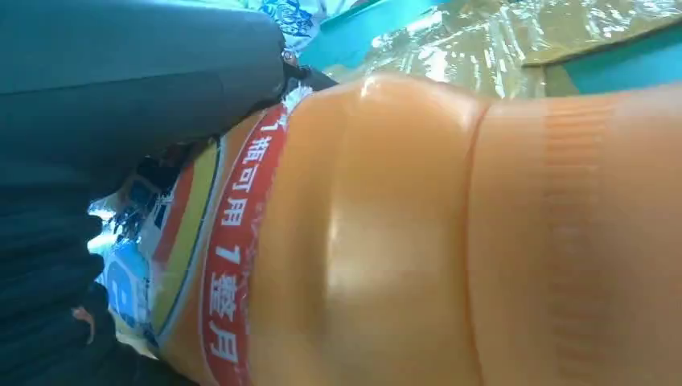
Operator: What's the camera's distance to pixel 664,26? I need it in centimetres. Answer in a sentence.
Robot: The estimated depth of pixel 664,26 from the camera is 18.4 cm.
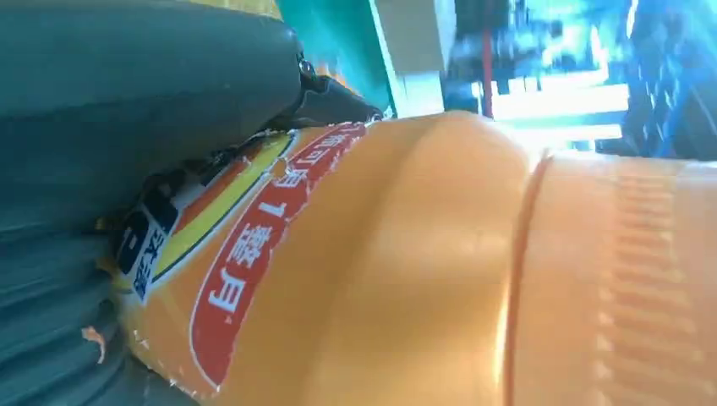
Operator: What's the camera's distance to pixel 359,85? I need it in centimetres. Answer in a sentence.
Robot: The estimated depth of pixel 359,85 from the camera is 69.4 cm.
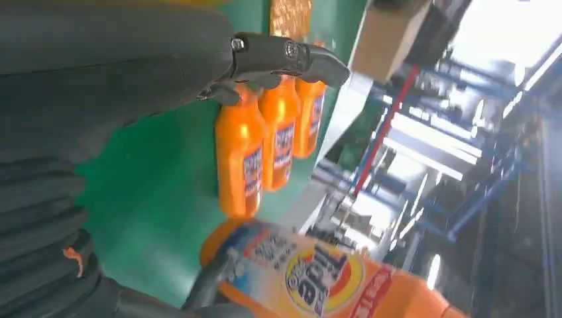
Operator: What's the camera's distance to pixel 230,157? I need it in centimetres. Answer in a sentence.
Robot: The estimated depth of pixel 230,157 from the camera is 42.3 cm.
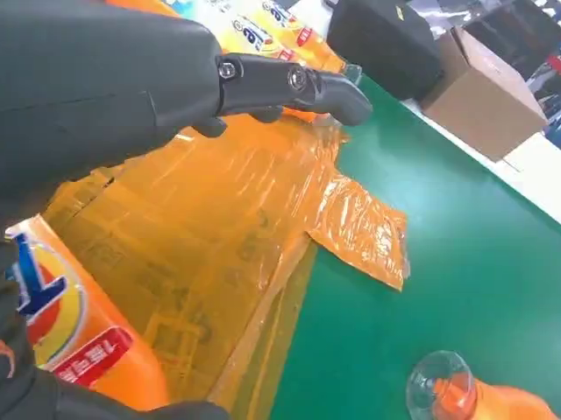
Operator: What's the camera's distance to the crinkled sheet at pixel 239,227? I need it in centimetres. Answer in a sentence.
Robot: The estimated depth of the crinkled sheet at pixel 239,227 from the camera is 32.4 cm.
